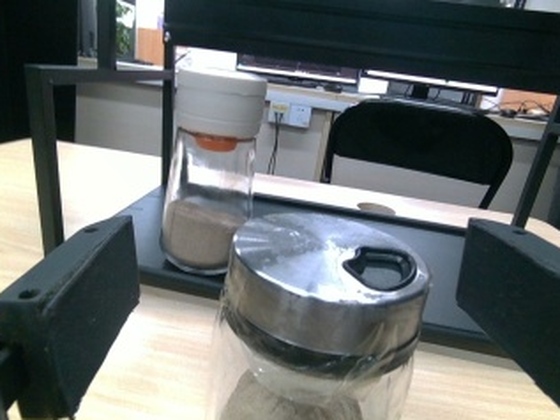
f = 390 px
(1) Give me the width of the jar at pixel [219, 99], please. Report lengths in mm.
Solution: 72 mm
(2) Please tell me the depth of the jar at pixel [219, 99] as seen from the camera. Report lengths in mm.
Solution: 287 mm
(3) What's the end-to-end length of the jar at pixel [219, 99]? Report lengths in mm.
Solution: 168 mm
